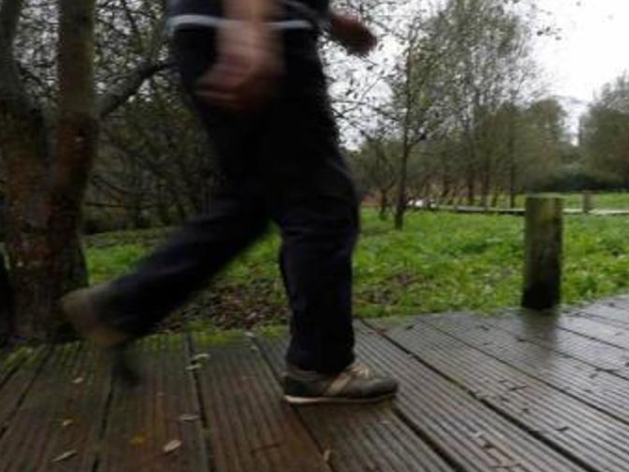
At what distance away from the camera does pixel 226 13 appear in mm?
2087

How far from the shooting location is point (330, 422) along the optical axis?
230 centimetres

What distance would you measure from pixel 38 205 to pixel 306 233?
2571 mm

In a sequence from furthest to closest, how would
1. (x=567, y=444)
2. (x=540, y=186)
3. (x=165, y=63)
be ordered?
(x=540, y=186), (x=165, y=63), (x=567, y=444)

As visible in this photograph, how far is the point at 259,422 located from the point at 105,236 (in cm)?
1545

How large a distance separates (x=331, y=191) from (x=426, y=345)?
1.25m

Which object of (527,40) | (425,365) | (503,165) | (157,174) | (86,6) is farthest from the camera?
(503,165)

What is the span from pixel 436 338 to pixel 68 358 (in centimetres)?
169

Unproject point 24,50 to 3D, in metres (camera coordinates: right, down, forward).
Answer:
(-2.87, -1.86, 7.50)

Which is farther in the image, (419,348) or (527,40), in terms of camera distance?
(527,40)

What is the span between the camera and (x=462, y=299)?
5.80 metres

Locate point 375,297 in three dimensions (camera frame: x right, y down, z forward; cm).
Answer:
(56, 55, 639)

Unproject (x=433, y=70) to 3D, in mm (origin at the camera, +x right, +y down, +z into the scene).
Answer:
(2998, -4162, 17596)

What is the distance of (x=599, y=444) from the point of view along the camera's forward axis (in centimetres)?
201

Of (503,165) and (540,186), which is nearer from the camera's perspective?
(503,165)

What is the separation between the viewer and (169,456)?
2.12 metres

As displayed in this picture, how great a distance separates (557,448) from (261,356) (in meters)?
1.51

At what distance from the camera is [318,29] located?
91.0 inches

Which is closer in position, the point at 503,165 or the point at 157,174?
the point at 157,174

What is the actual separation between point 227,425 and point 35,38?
6.12 m

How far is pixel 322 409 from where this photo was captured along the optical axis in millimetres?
2429

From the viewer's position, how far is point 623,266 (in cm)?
737

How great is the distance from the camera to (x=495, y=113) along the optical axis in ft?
98.7
